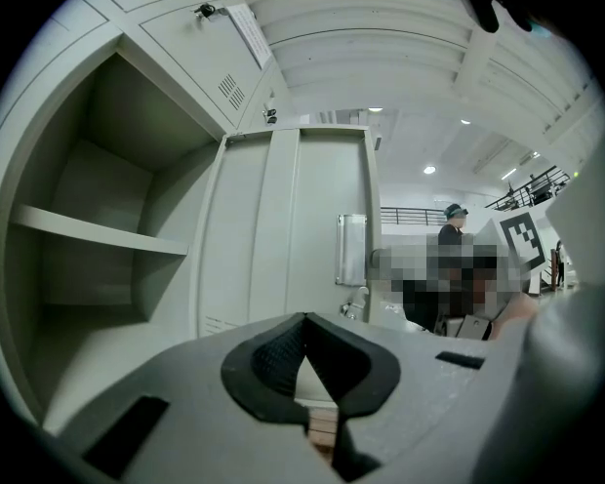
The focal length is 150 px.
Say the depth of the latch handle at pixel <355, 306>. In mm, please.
166 millimeters, roughly.
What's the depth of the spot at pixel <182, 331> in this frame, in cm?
Its depth is about 20.3 centimeters.
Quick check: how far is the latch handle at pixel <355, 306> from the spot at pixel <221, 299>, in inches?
About 7.3 inches, straight-line.
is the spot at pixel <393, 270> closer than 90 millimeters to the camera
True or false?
false
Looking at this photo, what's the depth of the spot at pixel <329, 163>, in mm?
About 203 millimeters.
